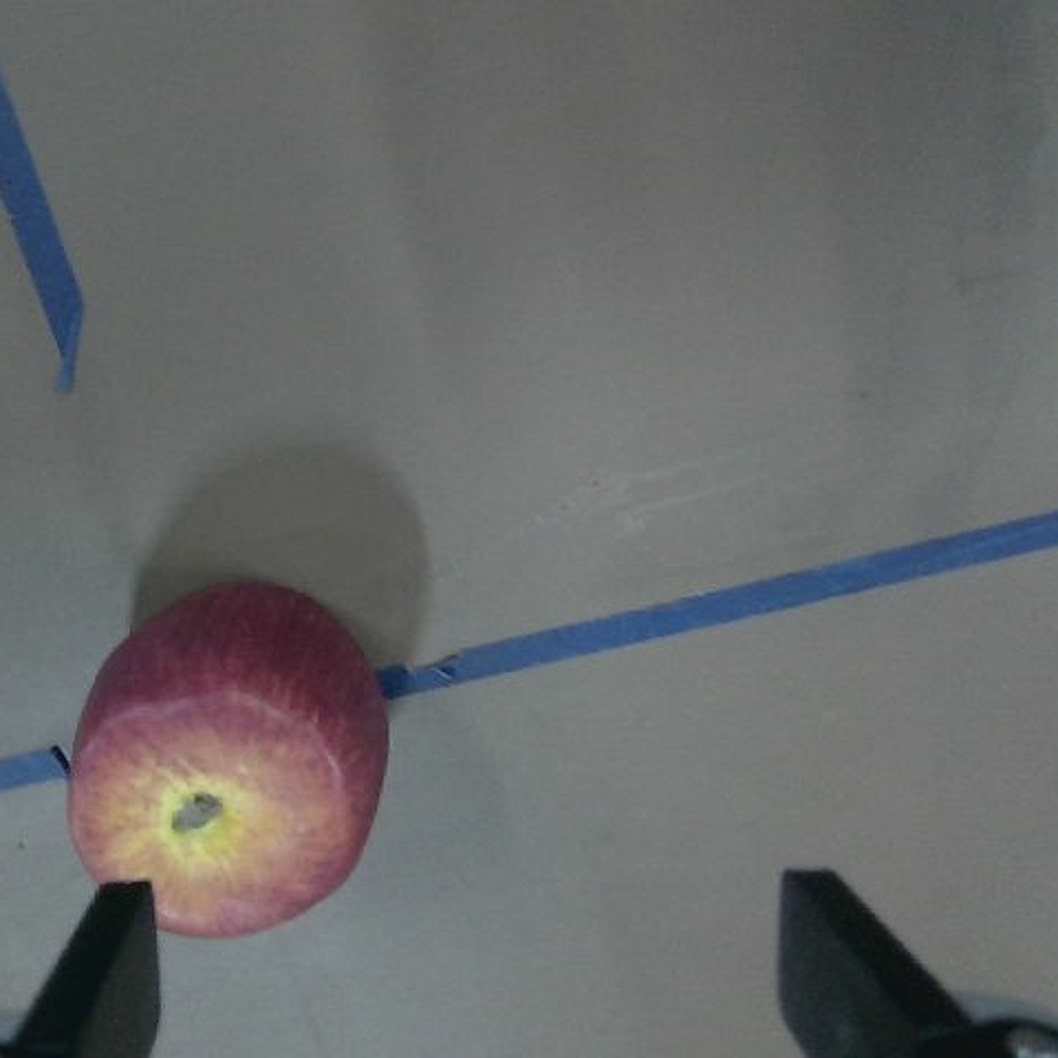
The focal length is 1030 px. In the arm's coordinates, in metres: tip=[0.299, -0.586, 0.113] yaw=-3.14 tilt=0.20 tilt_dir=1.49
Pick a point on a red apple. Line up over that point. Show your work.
Red apple: at (232, 728)
Going straight down, the gripper lands at: (437, 613)
Offset right in the picture ≈ -0.045 m
Offset up in the picture ≈ -0.001 m
Picture right, in the arm's axes = (cos(yaw), sin(yaw)) = (cos(-3.14), sin(-3.14)) = (-1.000, -0.002)
Picture up, in the arm's axes = (-sin(yaw), cos(yaw)) = (0.002, -1.000)
Move = offset right * picture right + offset up * picture up = -0.045 * (-1.000, -0.002) + (-0.001) * (0.002, -1.000) = (0.045, 0.001) m
Goal = tip + move = (0.299, -0.586) + (0.045, 0.001) = (0.344, -0.585) m
Length of the move = sqrt(0.045^2 + 0.001^2) = 0.045 m
Already lined up (within 0.02 m)? 0.045 >= 0.02, so no
